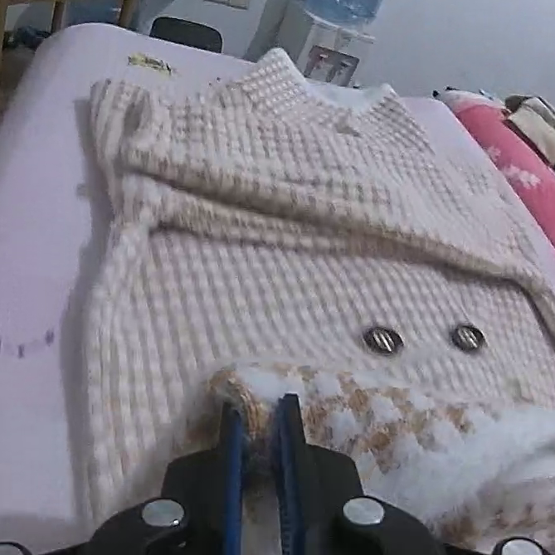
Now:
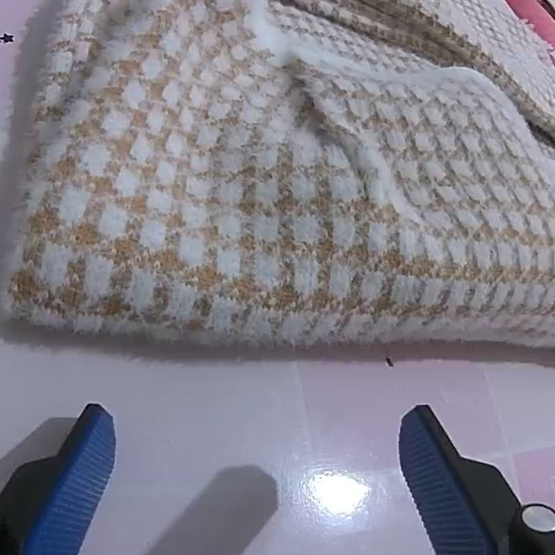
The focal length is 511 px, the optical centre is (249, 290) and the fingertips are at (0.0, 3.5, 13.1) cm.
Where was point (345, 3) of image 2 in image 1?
[305, 231]
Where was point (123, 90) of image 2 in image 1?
[139, 392]
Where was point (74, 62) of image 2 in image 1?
[103, 366]
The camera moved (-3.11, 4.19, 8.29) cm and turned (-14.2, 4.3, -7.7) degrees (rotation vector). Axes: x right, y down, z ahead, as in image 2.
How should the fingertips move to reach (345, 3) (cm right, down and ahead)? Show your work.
In image 1: (305, 231)
Lens distortion: too large to triangulate
Depth by eye ≈ 25.8 cm
Right of the camera ≈ 5.5 cm
Down from the camera ≈ -16.5 cm
Offset = (right, down, depth) - fingertips = (5.5, -16.5, 25.8) - (0.0, 3.5, 13.1) = (5.5, -20.0, 12.7) cm
Between the fingers? no
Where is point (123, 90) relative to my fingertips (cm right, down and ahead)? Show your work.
In image 1: (139, 392)
Lens distortion: too large to triangulate
Depth by eye ≈ 13.8 cm
Right of the camera ≈ -3.7 cm
Down from the camera ≈ -5.8 cm
Offset = (right, down, depth) - fingertips = (-3.7, -5.8, 13.8) - (0.0, 3.5, 13.1) = (-3.7, -9.3, 0.7) cm
Between the fingers? no
